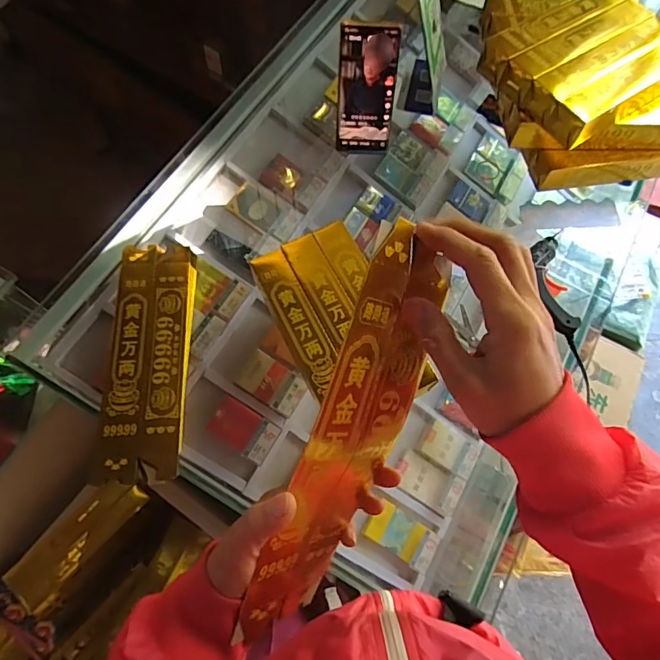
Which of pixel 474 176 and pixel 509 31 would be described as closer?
pixel 509 31

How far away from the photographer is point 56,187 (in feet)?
4.86

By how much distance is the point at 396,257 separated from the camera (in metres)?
0.27

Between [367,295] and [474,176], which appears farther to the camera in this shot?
[474,176]

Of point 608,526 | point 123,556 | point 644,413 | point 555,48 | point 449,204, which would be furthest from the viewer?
point 644,413

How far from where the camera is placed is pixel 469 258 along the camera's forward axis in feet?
0.86

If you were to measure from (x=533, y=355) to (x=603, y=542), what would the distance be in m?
0.11

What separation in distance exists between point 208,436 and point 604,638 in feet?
1.51

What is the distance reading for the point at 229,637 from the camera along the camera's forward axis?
29.3 cm

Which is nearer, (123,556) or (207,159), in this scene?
(207,159)

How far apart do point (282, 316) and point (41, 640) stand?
0.78 metres

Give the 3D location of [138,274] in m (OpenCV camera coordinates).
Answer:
(-0.234, -0.068, 0.567)

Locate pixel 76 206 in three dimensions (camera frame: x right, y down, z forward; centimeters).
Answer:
(-77.8, -37.9, 142.5)

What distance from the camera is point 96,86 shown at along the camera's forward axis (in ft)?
4.99

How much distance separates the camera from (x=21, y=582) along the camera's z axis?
0.79 m

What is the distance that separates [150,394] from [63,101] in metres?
1.55

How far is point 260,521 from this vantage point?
0.863 ft

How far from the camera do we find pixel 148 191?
2.126 feet

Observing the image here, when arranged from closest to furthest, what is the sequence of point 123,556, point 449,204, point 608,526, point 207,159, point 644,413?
point 608,526
point 207,159
point 449,204
point 123,556
point 644,413

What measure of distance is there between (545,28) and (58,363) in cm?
74.3

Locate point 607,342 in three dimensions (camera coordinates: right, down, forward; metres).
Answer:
(0.487, 0.022, 0.807)

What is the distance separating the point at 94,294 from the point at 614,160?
0.72 metres

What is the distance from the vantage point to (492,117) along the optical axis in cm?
68.9
